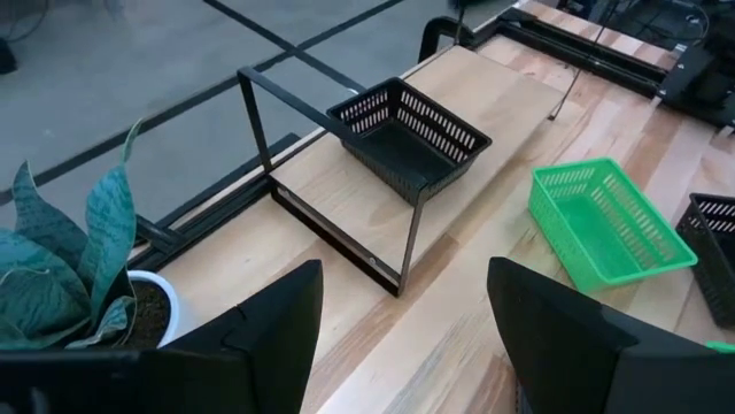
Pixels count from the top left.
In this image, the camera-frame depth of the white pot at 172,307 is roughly 0.303 metres.
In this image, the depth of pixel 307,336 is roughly 0.088 metres.
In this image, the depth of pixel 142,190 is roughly 1.546 metres.
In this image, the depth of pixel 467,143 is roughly 0.426 metres.
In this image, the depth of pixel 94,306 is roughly 0.244 metres.
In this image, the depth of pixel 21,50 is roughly 2.096 metres.
